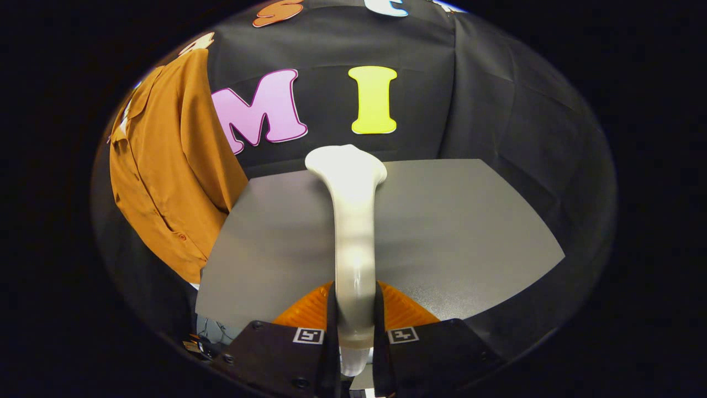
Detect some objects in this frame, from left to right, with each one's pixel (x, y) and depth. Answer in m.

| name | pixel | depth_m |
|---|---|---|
| pink letter M | [273, 98] | 0.444 |
| yellow letter I | [373, 82] | 0.454 |

